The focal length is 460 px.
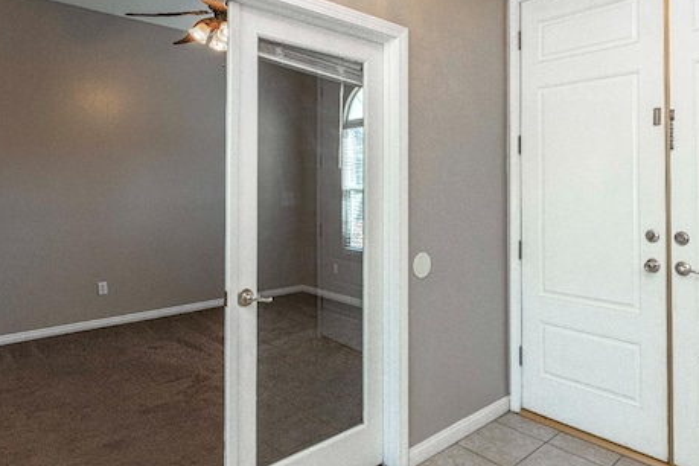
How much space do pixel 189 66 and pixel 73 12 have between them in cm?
116

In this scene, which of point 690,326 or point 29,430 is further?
point 29,430

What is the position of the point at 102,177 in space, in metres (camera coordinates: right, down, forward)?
(-2.45, -0.58, 4.93)

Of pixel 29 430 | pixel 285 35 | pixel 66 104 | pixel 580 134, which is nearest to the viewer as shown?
pixel 285 35

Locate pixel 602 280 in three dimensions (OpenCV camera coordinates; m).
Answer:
(1.39, 0.26, 2.41)

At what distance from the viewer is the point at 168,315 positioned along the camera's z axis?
542 cm

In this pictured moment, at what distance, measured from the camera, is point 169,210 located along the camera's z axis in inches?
214

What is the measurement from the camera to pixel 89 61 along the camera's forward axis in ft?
15.5

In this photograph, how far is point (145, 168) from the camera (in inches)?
205

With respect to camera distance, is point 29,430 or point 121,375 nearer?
point 29,430

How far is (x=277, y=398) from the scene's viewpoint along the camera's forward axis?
2.07 m

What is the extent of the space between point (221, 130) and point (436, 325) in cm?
424

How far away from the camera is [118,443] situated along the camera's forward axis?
9.05 ft

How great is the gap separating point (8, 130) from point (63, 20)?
3.74 feet

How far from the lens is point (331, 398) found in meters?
2.27

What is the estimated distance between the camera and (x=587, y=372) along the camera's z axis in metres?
2.52

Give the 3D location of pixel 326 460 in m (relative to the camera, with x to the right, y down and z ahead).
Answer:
(-0.09, 1.04, 2.22)

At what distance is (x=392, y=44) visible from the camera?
7.34ft

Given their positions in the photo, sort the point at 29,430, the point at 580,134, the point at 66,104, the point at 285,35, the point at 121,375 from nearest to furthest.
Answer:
the point at 285,35, the point at 580,134, the point at 29,430, the point at 121,375, the point at 66,104

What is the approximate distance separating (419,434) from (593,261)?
1.33 meters

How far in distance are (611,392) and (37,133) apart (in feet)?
16.8

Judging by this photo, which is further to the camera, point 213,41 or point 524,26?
point 213,41

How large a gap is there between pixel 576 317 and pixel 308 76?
1950 mm
